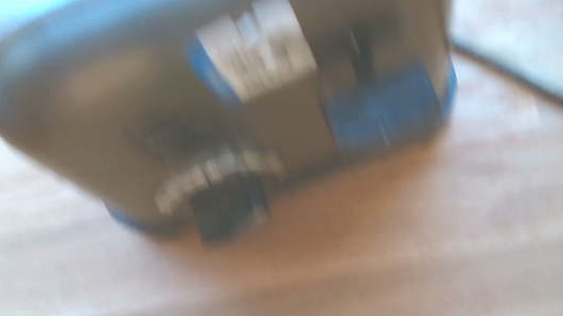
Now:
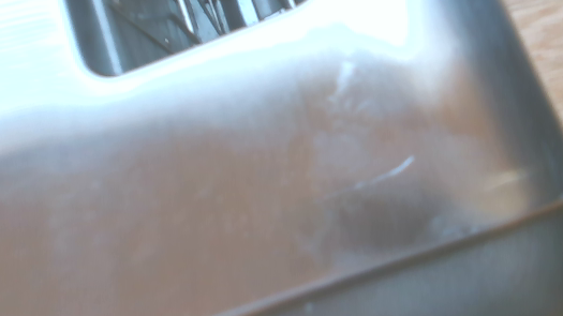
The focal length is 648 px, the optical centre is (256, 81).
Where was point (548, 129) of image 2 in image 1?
out of view
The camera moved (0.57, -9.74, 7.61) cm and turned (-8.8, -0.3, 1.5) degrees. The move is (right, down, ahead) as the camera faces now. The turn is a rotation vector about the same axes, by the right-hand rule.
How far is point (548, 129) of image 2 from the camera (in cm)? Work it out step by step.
Same point in image 1: out of view, so can't triangulate
Depth by eye ≈ 9.0 cm
